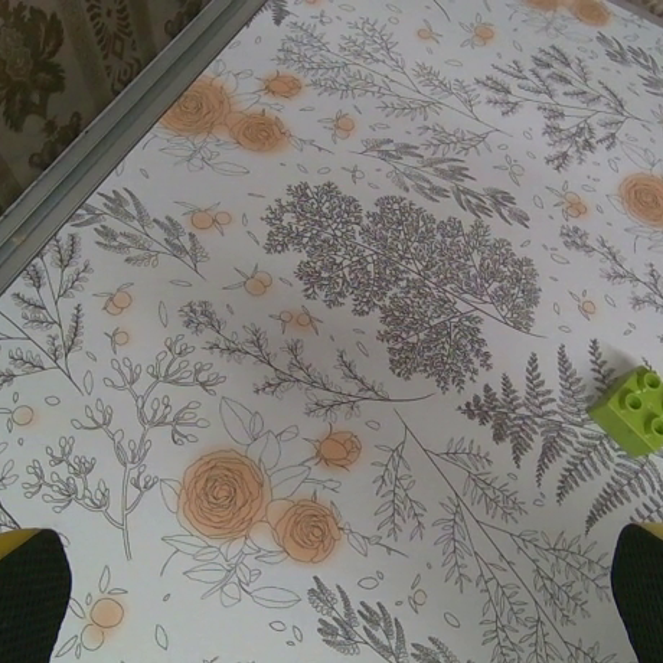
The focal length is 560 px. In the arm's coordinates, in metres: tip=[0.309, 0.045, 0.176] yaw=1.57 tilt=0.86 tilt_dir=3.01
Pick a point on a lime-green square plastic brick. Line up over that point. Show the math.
Lime-green square plastic brick: at (640, 408)
Going straight down, the gripper lands at: (279, 571)
Error right in the image ≈ 0.168 m
Error up in the image ≈ 0.070 m
Image right, in the arm's axes = (cos(yaw), sin(yaw)) = (cos(1.57), sin(1.57)) = (0.001, 1.000)
Image up, in the arm's axes = (-sin(yaw), cos(yaw)) = (-1.000, 0.001)
Move = error right × image right + error up × image up = 0.168 × (0.001, 1.000) + 0.070 × (-1.000, 0.001) = (-0.070, 0.168) m
Target = tip + move = (0.309, 0.045) + (-0.070, 0.168) = (0.239, 0.213) m
Length of the move = √((-0.070)² + 0.168²) = 0.182 m
Lined up before the move (within 0.02 m)? 0.182 ≥ 0.02, so no
